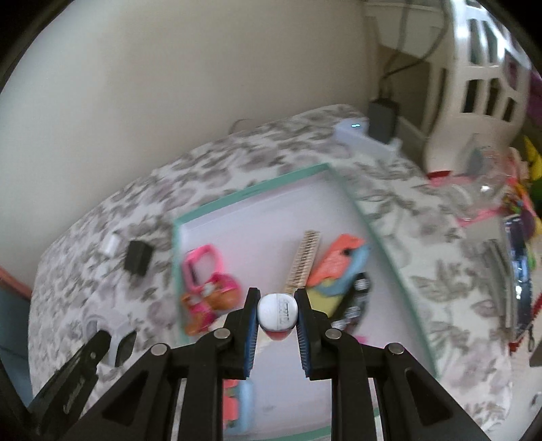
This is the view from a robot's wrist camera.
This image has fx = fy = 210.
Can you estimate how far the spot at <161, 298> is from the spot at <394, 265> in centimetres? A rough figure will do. Looks like 29 cm.
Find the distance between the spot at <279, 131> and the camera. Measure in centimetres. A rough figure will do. Estimated at 38 cm.
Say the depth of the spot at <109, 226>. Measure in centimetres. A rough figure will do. Maybe 36 cm.
